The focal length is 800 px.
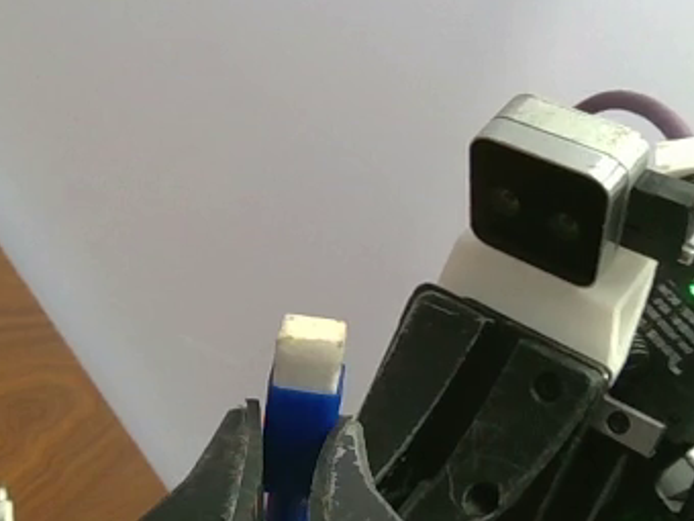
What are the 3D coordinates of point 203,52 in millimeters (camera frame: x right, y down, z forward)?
(-142, -204, 796)

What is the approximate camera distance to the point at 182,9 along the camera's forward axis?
80.1cm

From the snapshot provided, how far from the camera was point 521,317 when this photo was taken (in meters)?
0.228

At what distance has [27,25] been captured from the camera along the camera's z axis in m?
0.817

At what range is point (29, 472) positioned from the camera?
1.735 ft

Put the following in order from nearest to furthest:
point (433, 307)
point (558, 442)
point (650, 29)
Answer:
point (558, 442) < point (433, 307) < point (650, 29)

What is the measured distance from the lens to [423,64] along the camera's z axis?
77.1 centimetres

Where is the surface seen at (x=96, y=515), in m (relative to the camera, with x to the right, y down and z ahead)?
(-0.183, 0.187, 0.570)

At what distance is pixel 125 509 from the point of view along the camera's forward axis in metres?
0.616

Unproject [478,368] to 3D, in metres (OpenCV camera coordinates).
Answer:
(0.035, 0.029, 0.213)

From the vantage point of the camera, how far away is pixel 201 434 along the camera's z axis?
77.6cm

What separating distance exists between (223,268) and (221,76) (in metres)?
0.188

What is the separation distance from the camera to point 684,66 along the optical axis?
2.433 feet

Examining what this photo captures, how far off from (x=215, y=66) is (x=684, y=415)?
631 millimetres

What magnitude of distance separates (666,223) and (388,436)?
0.295 ft

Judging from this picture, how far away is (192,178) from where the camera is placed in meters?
0.790

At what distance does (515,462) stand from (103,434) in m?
0.544

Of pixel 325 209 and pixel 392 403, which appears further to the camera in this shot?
pixel 325 209

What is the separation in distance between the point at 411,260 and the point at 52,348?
0.337 m

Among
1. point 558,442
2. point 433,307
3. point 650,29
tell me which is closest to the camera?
point 558,442

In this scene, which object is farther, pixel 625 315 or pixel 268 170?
pixel 268 170

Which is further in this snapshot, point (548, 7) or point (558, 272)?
point (548, 7)

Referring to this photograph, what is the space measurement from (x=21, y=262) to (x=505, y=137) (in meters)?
0.697
